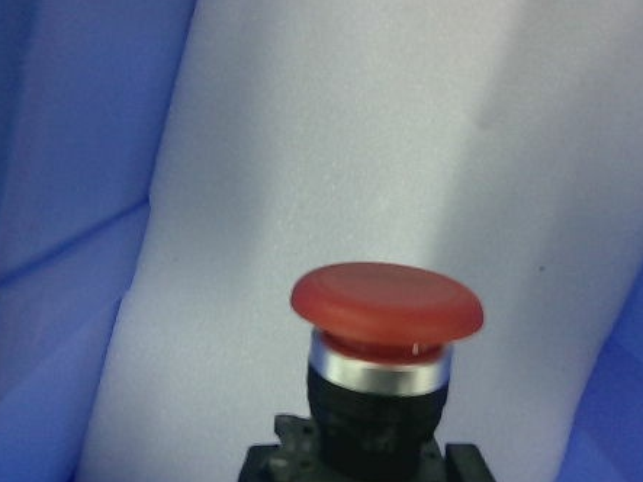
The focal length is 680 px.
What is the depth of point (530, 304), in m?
0.24
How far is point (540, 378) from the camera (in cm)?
24.8
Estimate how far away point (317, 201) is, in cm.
23.8
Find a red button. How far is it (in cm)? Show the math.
Position in the image: (372, 305)
Edge pixels: (292, 304), (481, 304)
Apparent size = 481 - 292 = 189 px
Physical size: about 4.1 cm
Depth = focal length * physical size / apparent size = 680 * 4.1 / 189 = 14.8 cm
